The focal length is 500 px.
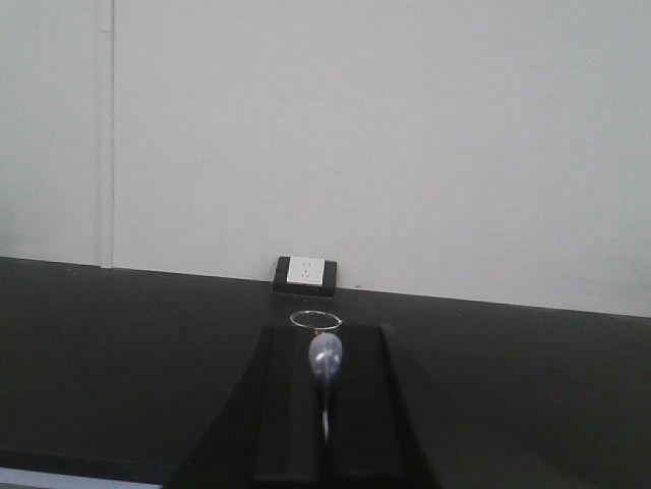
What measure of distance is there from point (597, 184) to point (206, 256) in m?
0.965

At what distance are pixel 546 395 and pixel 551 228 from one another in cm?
54.8

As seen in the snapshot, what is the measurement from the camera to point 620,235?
4.008 ft

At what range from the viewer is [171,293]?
1122 millimetres

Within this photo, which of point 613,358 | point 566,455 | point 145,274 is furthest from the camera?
point 145,274

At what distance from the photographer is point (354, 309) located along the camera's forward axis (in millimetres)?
1115

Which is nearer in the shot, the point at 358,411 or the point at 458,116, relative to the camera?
the point at 358,411

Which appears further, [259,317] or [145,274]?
[145,274]

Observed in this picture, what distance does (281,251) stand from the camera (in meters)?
1.262

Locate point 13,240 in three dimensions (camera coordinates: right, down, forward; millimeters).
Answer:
(-792, 31, 1284)

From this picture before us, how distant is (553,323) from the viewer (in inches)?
44.63

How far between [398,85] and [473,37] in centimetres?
19.8

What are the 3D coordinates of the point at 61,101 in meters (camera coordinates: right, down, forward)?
(-0.638, -0.308, 1.220)

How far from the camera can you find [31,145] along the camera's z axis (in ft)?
4.070

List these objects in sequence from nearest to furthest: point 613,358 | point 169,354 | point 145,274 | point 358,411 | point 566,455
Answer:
1. point 358,411
2. point 566,455
3. point 169,354
4. point 613,358
5. point 145,274

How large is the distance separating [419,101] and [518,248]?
431 millimetres

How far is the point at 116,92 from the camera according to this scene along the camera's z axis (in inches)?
47.71

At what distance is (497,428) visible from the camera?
619 mm

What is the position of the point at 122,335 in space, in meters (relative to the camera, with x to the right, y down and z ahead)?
(-0.355, 0.187, 0.882)

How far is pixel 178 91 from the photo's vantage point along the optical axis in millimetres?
1205

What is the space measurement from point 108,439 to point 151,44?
0.922 m

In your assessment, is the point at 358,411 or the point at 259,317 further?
the point at 259,317

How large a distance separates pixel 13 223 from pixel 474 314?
115.3cm
